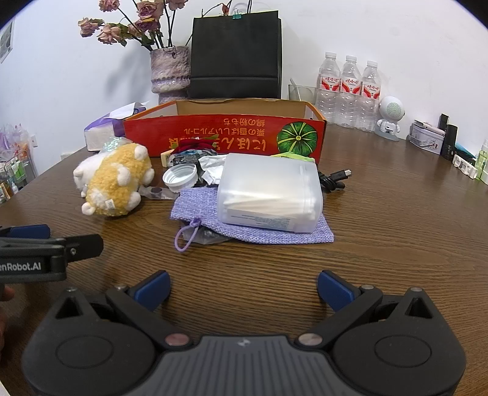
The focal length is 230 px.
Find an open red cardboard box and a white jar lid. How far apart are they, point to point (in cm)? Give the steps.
Open red cardboard box: pixel (226, 137), depth ≈ 32.0 cm
White jar lid: pixel (180, 178), depth ≈ 24.2 cm
Offset across the image ≈ 8.8 cm
Depth offset = 32.0 - 24.2 = 7.8 cm
Total distance = √(offset across the image² + depth offset²) = √(8.8² + 7.8²) = 11.8 cm
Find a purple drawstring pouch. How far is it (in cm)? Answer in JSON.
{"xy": [195, 207], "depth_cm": 20.3}
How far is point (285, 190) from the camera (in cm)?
17.5
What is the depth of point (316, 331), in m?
0.061
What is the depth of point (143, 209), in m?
0.231
